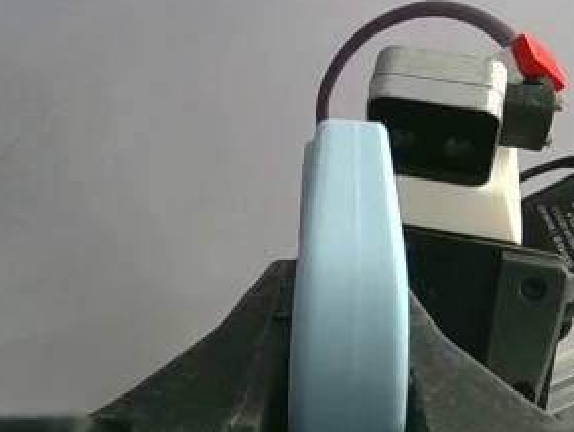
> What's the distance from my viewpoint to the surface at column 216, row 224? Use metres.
0.760m.
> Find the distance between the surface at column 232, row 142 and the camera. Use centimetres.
73.0cm.
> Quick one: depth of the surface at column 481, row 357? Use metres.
0.243m.
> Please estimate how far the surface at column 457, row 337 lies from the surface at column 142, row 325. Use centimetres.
58.1cm.
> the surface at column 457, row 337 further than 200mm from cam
Yep.
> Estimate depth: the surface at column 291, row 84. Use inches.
28.1in.
